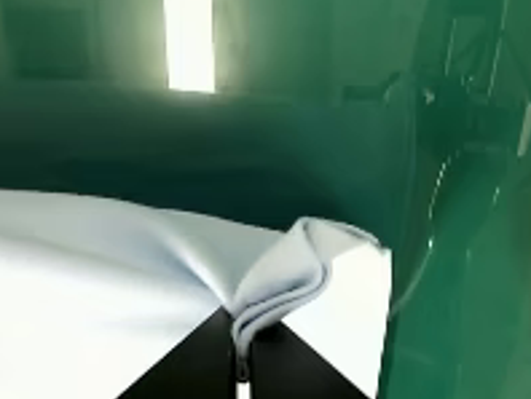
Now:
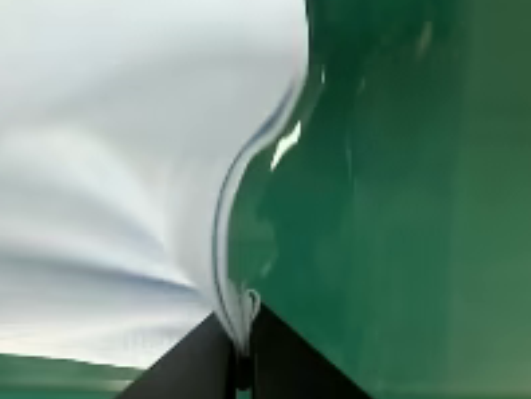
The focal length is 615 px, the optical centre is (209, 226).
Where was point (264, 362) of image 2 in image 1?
on the gripper
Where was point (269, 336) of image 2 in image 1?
on the gripper
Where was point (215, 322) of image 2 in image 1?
on the gripper
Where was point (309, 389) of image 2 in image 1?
on the gripper
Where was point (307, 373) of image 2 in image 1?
on the gripper
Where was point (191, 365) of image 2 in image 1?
on the gripper
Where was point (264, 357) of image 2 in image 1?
on the gripper
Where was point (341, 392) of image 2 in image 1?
on the gripper
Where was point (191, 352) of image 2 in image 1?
on the gripper
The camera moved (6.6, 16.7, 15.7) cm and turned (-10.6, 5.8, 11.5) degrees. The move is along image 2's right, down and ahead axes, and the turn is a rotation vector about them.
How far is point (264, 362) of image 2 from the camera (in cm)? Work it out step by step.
Match in image 1: it moves with the camera, so can't triangulate
Depth by eye ≈ 12.6 cm
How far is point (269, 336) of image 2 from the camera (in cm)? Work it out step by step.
Match in image 1: it moves with the camera, so can't triangulate
Depth by eye ≈ 13.9 cm
